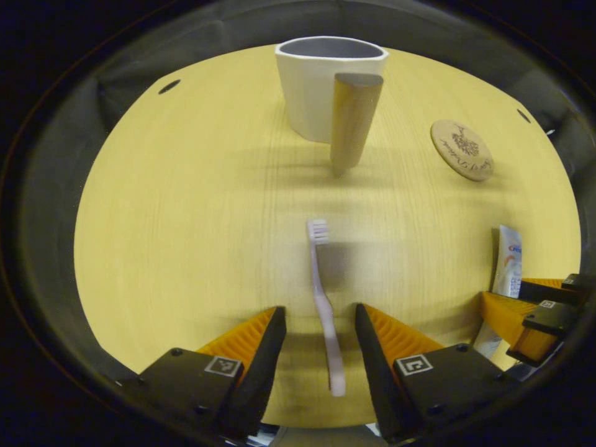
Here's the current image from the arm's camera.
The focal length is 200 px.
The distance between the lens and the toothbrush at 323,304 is 14cm.
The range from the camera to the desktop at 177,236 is 17cm.
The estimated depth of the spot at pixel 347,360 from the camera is 13cm.
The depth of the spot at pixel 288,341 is 14cm.
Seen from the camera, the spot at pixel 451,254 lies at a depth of 14cm.
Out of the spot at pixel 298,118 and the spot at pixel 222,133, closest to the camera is the spot at pixel 298,118.
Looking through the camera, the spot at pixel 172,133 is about 22cm away.
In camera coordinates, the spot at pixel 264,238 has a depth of 16cm.
